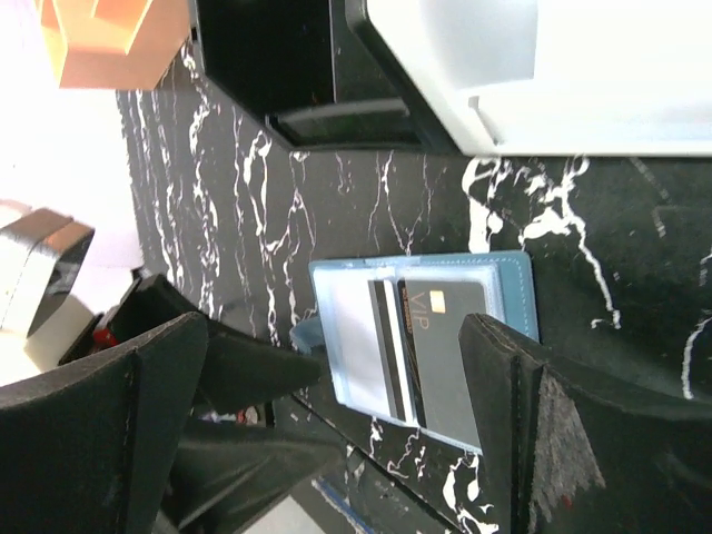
For alignment with the card holder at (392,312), the direction of travel is right.
The estimated depth of the card holder from the camera is 9.5 inches.
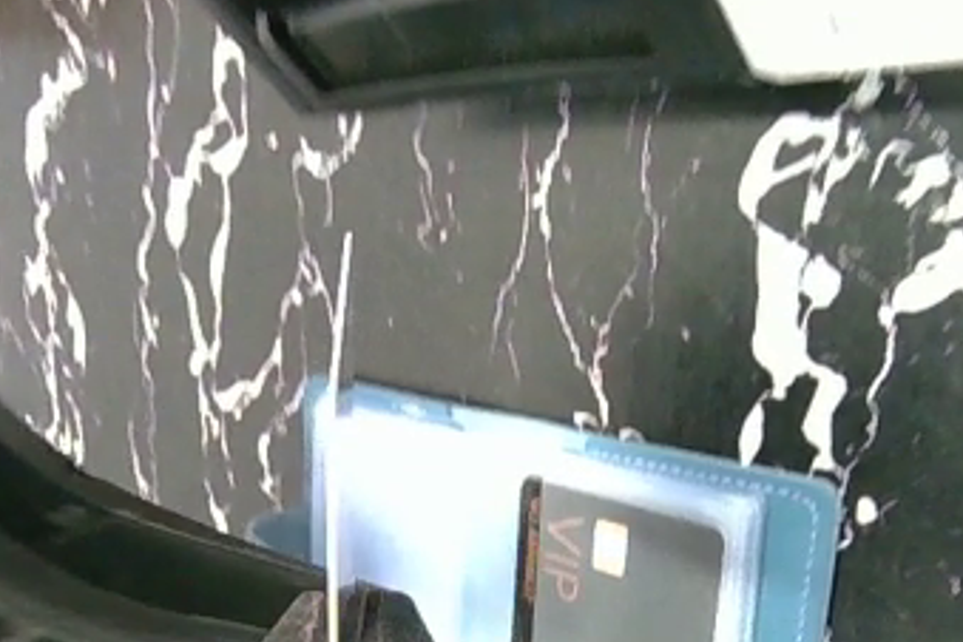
For alignment with the black card, the direction of travel is right.
The estimated depth of the black card from the camera is 9.5 inches.
